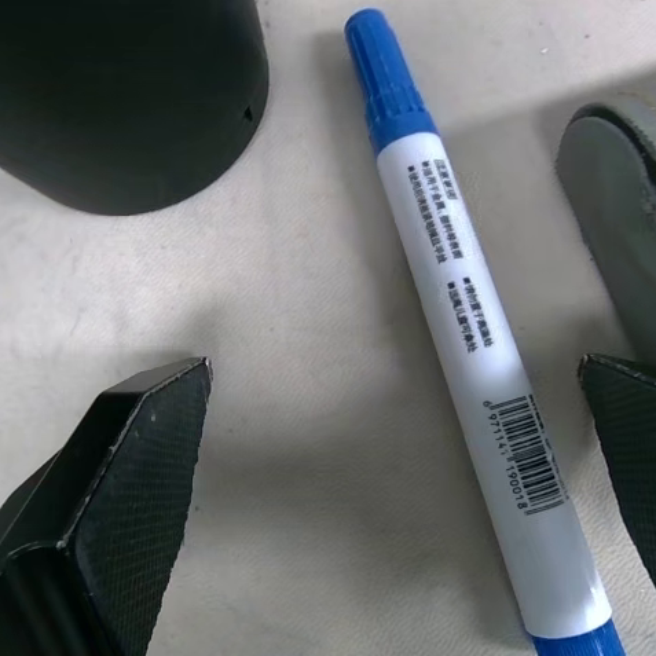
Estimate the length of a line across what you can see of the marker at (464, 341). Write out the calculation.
Actual size ≈ 1.3 cm
Edges: (438, 351), (508, 327)
Size in pixels = √((508 - 438)² + (351 - 327)²) = 74 px
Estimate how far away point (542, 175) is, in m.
0.113
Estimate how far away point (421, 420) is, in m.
0.102
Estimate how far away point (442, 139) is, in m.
0.116
